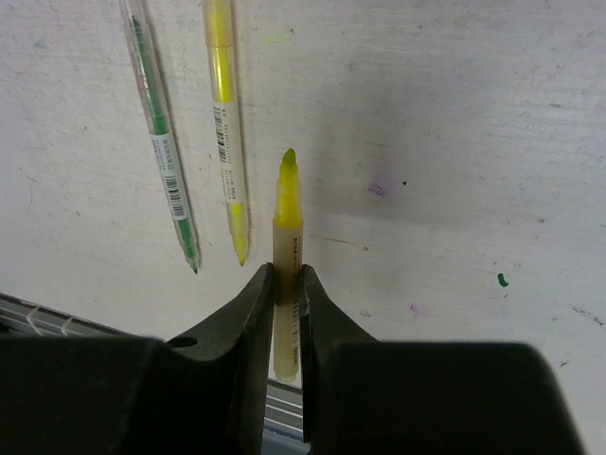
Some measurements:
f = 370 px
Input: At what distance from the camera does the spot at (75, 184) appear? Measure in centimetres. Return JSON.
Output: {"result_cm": 21.9}
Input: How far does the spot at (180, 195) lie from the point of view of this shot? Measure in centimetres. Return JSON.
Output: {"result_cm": 18.6}
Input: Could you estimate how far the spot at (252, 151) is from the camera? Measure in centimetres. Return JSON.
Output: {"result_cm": 16.4}
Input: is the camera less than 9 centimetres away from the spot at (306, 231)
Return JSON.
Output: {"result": false}
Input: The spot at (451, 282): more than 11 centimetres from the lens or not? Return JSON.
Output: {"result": true}
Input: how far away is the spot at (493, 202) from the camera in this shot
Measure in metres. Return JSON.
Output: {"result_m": 0.143}
